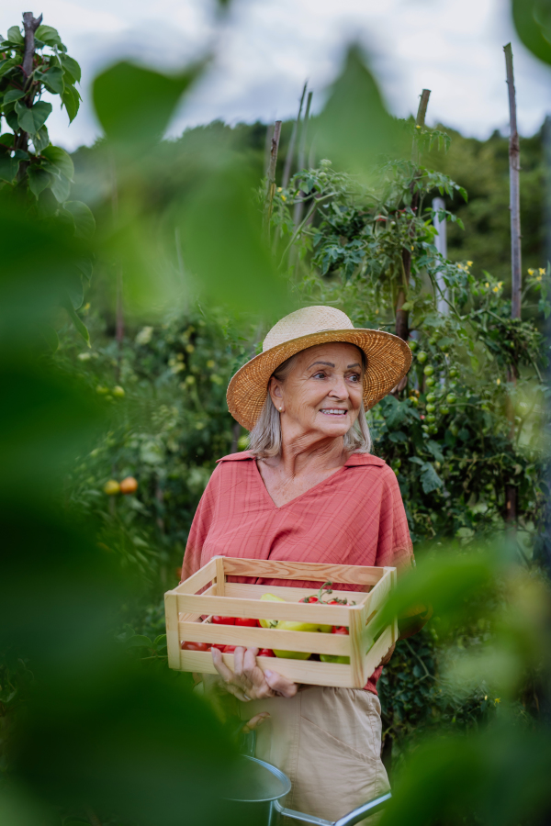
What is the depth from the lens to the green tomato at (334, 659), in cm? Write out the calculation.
Opposite edges: (319, 658), (350, 660)
Actual span across the line of sight ≈ 5.3 cm
Apparent span = sqrt((350 - 319)^2 + (660 - 658)^2) = 31 px
Focal length ≈ 680 px
Distance from the camera = focal length * actual span / apparent span = 680 * 5.3 / 31 = 116.3 cm
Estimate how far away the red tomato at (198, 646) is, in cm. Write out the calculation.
Opposite edges: (181, 644), (211, 647)
Actual span across the line of sight ≈ 5.6 cm
Apparent span = sqrt((211 - 181)^2 + (647 - 644)^2) = 30 px
Distance from the camera = focal length * actual span / apparent span = 680 * 5.6 / 30 = 126.9 cm
